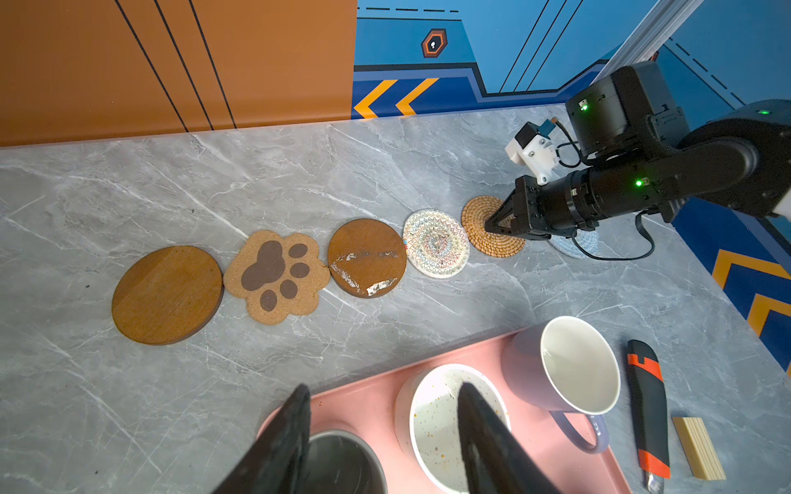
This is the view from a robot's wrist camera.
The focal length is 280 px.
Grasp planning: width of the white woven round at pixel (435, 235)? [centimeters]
I'd say 9.9 cm.
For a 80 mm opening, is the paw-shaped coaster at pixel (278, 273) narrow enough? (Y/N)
N.
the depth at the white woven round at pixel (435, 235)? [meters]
Roughly 0.417 m.
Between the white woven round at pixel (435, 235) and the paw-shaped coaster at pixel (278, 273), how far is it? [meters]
Roughly 0.225 m.
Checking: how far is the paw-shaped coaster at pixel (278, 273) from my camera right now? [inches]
The camera is 13.9 in from the paw-shaped coaster at pixel (278, 273).
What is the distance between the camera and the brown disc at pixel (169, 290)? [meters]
0.320 m, roughly.
